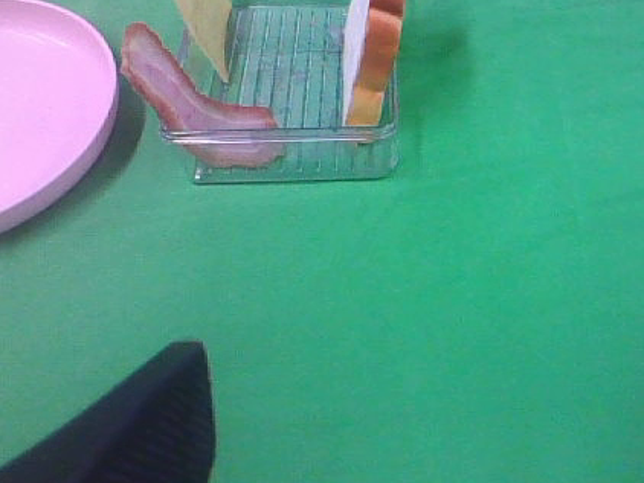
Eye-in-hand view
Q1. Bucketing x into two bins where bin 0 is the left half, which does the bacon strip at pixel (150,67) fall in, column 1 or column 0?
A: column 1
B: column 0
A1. B

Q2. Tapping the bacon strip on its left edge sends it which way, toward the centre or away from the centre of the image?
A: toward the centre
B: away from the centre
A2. A

